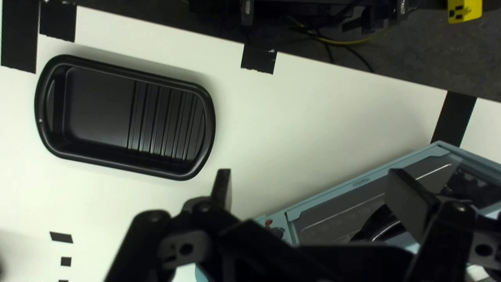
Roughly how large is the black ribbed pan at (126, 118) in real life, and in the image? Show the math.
Physical span ≈ 26.1 cm
Opposite edges: (35, 99), (213, 140)
Span in the image = √((213 - 35)² + (140 - 99)²) = 183 px
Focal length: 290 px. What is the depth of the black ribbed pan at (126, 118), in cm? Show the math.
Depth = focal length · physical span / span in the image = 290 · 26.1 / 183 = 41.4 cm
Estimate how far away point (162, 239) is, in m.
0.097
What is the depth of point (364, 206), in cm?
39.1
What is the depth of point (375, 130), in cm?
45.1
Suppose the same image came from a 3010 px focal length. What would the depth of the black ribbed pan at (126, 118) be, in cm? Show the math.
Depth = focal length · physical span / span in the image = 3010 · 26.1 / 183 = 429.3 cm
